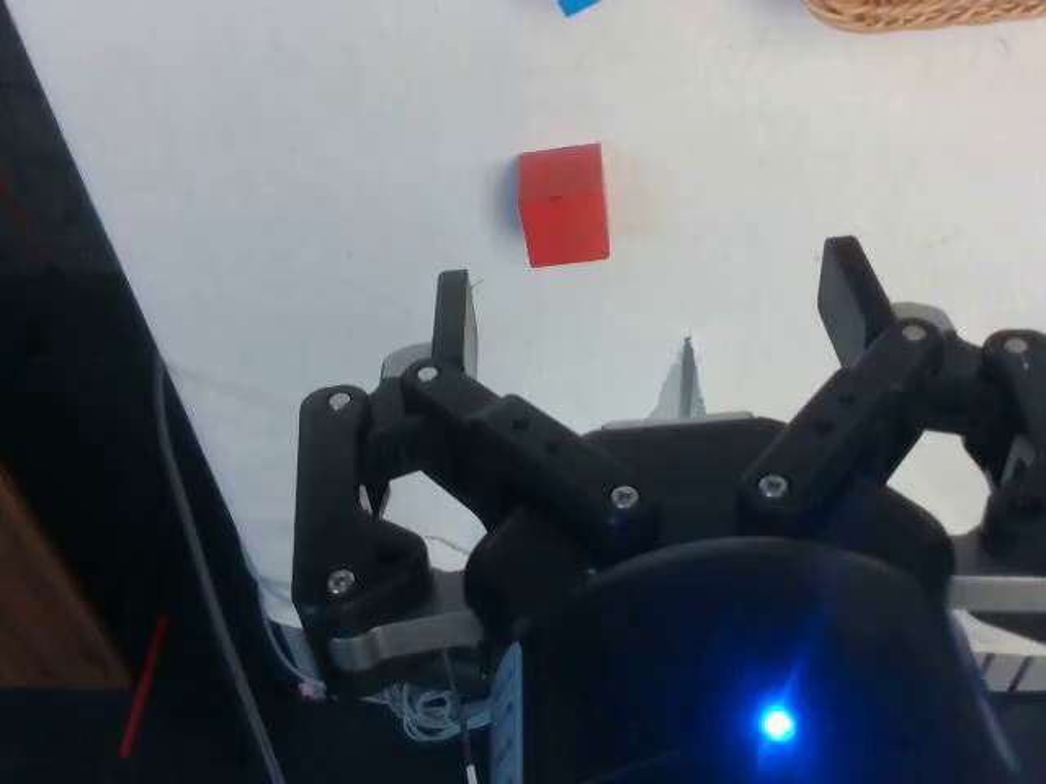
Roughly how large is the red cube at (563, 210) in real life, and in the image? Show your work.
Actual span ~ 6.6 cm
Opposite edges: (557, 149), (568, 261)
Span in pixels = sqrt((568 - 557)**2 + (261 - 149)**2) = 113 px
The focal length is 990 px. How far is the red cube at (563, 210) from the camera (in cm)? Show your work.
Depth = focal length * actual span / span in pixels = 990 * 6.6 / 113 = 57.8 cm
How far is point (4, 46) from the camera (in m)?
1.575
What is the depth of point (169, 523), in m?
1.363
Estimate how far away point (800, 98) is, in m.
0.570
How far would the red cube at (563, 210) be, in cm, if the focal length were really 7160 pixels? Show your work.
Depth = focal length * actual span / span in pixels = 7160 * 6.6 / 113 = 418.2 cm
